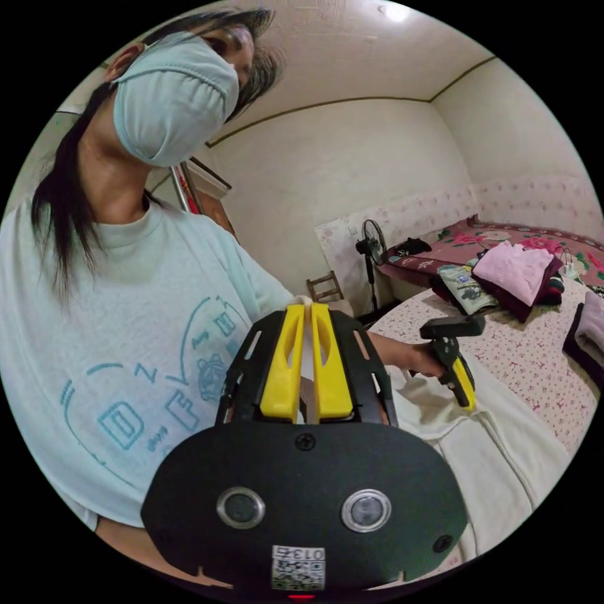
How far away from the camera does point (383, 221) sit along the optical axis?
2033 mm

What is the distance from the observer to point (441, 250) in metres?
1.601

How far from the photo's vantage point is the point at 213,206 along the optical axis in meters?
1.685

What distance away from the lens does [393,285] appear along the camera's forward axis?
2.234 m

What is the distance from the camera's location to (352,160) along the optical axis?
1.767m

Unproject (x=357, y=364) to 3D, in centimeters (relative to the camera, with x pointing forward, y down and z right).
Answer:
(7.4, 2.8, 2.5)

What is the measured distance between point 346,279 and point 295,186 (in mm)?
1352

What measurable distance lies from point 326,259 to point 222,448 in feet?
7.390

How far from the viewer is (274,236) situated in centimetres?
209.9

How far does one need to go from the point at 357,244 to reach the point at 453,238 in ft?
5.085

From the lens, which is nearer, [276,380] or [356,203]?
[276,380]

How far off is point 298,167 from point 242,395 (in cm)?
244.6

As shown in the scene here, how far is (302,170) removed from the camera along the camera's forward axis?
183.4cm

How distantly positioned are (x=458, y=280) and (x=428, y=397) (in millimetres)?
549

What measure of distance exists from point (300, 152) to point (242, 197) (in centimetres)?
94.4

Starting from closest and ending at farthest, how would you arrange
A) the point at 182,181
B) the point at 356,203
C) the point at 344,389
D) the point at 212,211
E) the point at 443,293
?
the point at 344,389 → the point at 443,293 → the point at 182,181 → the point at 212,211 → the point at 356,203

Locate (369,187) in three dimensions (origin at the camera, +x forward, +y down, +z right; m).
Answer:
(1.887, -1.464, 0.858)

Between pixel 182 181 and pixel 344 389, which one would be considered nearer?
pixel 344 389

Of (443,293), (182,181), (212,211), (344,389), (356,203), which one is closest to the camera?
(344,389)

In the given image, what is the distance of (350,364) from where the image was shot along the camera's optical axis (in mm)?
75

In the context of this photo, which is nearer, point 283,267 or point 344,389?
point 344,389

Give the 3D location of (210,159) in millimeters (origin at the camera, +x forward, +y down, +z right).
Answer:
(1632, -1826, -1168)

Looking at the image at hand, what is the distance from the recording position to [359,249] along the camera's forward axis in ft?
5.845
